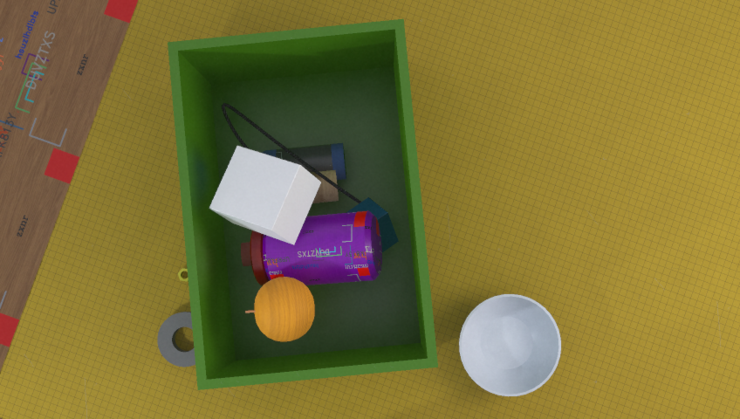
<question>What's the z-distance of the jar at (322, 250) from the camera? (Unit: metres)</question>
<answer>The distance between the lens and the jar at (322, 250) is 1.15 m.</answer>
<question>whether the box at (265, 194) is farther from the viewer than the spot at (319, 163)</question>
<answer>No.</answer>
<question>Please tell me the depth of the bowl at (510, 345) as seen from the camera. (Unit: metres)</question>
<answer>Seen from the camera, the bowl at (510, 345) lies at a depth of 1.33 m.</answer>
